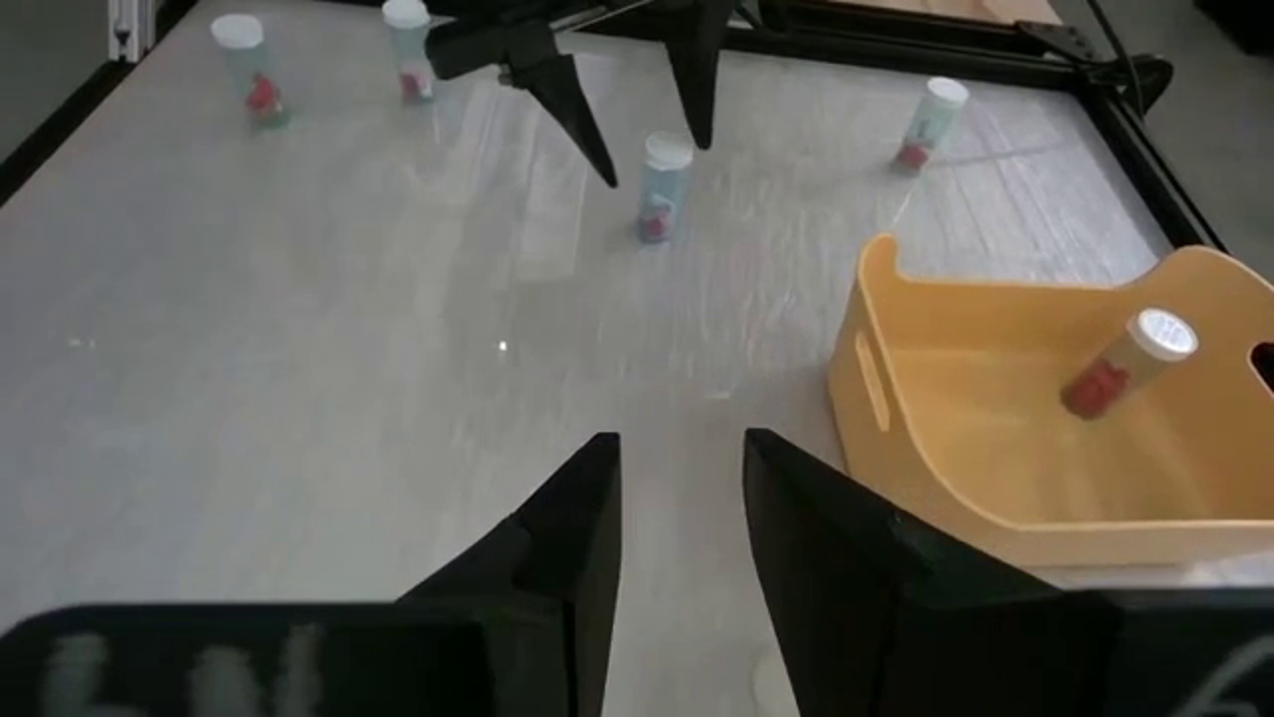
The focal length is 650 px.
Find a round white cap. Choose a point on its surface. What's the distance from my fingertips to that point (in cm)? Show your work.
Where the fingertips would meet: pixel (694, 469), depth ≈ 10.9 cm
Round white cap: pixel (235, 32), depth ≈ 37.2 cm
Forward = object depth - fingertip depth = 37.2 - 10.9 = 26.3 cm
Right of the fingertips ≈ -23.9 cm
Down from the fingertips ≈ -20.6 cm
Distance = √(forward² + right² + down²) = √(26.3² + (-23.9)² + (-20.6)²) = 41.1 cm
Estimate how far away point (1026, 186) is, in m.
0.457
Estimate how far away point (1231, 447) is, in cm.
29.9
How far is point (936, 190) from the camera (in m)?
0.444
